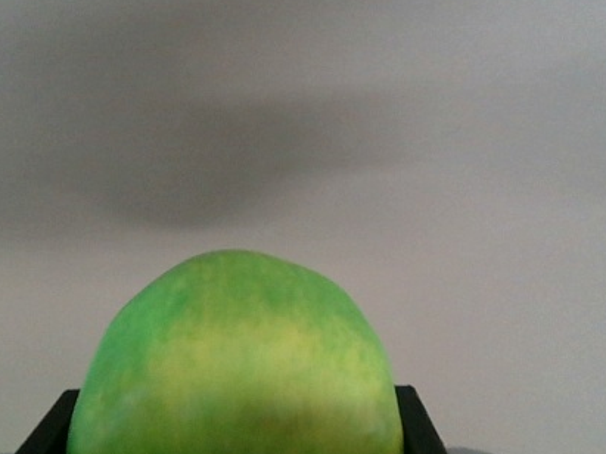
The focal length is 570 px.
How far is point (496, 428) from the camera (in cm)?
43.8
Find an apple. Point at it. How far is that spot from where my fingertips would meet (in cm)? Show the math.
Where the fingertips would meet: at (240, 403), depth: about 16.4 cm
Apple: at (236, 422), depth: about 10.5 cm
Forward = object depth - fingertip depth = 10.5 - 16.4 = -5.9 cm
Right of the fingertips: about 0.3 cm
Down from the fingertips: about -1.8 cm
Straight-line distance = sqrt(forward^2 + right^2 + down^2) = sqrt((-5.9)^2 + 0.3^2 + (-1.8)^2) = 6.2 cm
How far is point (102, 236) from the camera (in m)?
0.338
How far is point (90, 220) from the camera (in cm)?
33.0
